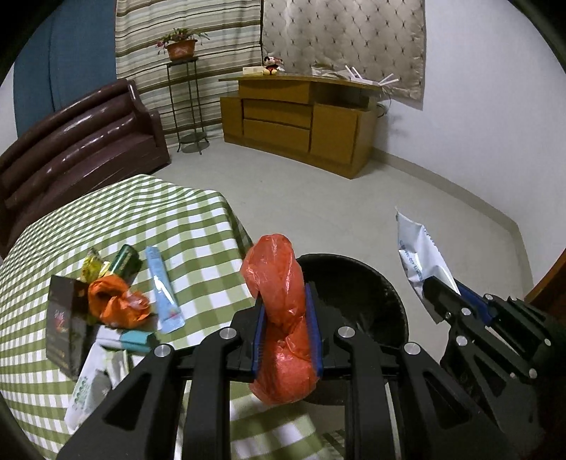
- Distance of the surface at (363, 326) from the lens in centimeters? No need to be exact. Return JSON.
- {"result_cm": 35}
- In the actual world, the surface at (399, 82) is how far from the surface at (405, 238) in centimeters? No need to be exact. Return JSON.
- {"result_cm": 172}
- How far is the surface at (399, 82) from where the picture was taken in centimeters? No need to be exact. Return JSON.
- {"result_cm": 116}
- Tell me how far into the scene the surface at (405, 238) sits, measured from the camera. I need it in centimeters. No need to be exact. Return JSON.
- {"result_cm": 16}
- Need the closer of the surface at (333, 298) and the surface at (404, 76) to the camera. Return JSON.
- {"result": "surface at (333, 298)"}
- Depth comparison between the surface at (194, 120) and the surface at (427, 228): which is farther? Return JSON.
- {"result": "surface at (194, 120)"}
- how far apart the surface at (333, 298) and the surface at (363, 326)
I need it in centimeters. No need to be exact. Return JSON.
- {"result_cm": 8}
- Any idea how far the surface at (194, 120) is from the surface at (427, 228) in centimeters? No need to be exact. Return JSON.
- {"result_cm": 217}
